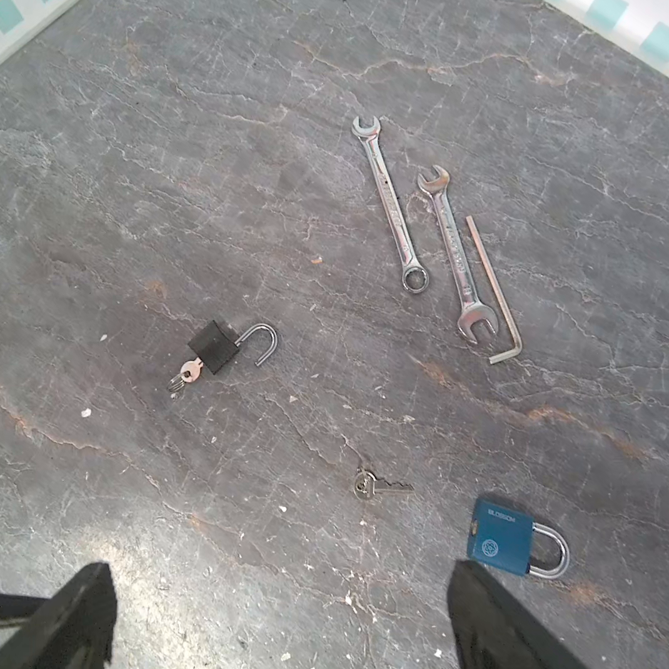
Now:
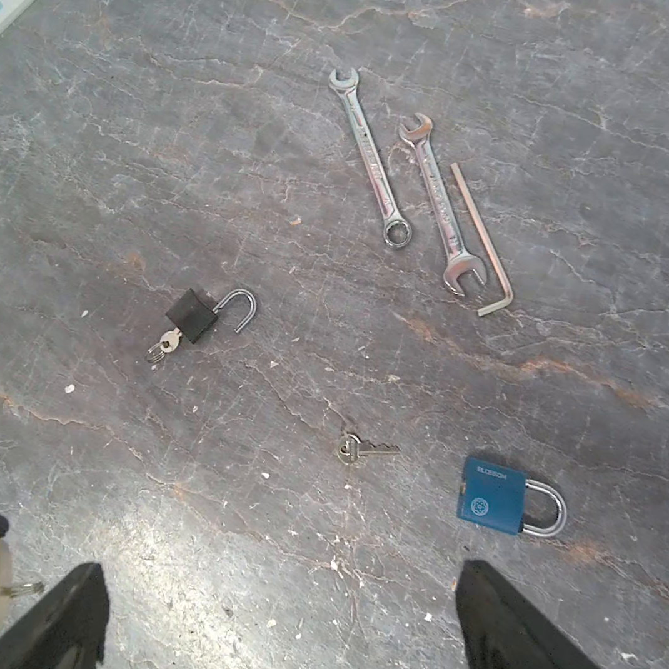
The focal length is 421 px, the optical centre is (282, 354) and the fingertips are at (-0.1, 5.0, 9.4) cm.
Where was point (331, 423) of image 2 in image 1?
[348, 459]
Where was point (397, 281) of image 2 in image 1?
[414, 325]
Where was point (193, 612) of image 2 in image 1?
[208, 644]
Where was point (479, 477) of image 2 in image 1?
[490, 520]
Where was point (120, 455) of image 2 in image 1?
[136, 482]
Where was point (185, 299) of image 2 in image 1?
[207, 330]
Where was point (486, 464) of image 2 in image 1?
[496, 506]
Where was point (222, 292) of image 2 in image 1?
[244, 325]
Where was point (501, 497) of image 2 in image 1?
[510, 539]
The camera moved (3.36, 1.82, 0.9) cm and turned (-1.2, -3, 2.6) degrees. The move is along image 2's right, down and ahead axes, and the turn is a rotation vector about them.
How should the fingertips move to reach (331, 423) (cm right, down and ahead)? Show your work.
Same point in image 1: (348, 459)
Lens distortion: small
With the camera's turn undone = (348, 459) rotated by (1.2, 3, -2.6) degrees = (375, 447)
Parallax in x = 375 − 331 = 44 px
Pixels from centre = 375 − 282 = 93 px
Depth = (focal length × move right − pixels from centre × move ahead) / parallax = (421 × 3.36 − 93 × 0.9) / 44 = (1414.56 − 83.7) / 44 = 1330.86 / 44 = 30.2 cm
Right of the camera ≈ 3.5 cm
Down from the camera ≈ 4.6 cm
From the fingertips = (right, down, depth) − fingertips = (3.5, 4.6, 30.2) − (-0.1, 5.0, 9.4) = (3.6, -0.4, 20.8) cm
If I closed now, would that point be between the fingertips? no
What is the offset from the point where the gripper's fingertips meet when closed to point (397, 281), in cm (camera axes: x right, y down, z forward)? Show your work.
Same point in image 1: (414, 325)
Lens distortion: small
With the camera's turn undone = (414, 325) rotated by (1.2, 3, -2.6) degrees = (437, 309)
Parallax in x = 437 − 397 = 40 px
Pixels from centre = 437 − 282 = 155 px
Depth = (focal length × move right − pixels from centre × move ahead) / parallax = (421 × 3.36 − 155 × 0.9) / 40 = (1414.56 − 139.5) / 40 = 1275.06 / 40 = 31.9 cm
Right of the camera ≈ 8.7 cm
Down from the camera ≈ -5.2 cm
From the fingertips = (right, down, depth) − fingertips = (8.7, -5.2, 31.9) − (-0.1, 5.0, 9.4) = (8.8, -10.2, 22.5) cm
If I closed now, would that point be between the fingertips? no
